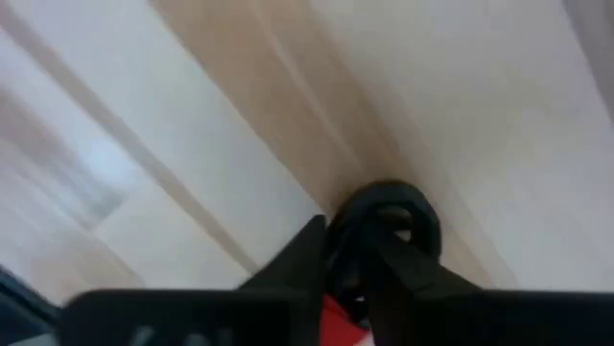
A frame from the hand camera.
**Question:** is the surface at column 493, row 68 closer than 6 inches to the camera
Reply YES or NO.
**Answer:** YES

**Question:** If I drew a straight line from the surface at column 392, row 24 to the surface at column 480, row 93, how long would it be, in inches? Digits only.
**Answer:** 1.3

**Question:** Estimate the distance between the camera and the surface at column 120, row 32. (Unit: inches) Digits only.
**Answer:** 3.7

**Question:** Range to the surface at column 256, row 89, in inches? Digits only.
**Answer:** 3.9

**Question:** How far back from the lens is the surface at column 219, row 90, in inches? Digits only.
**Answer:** 3.9

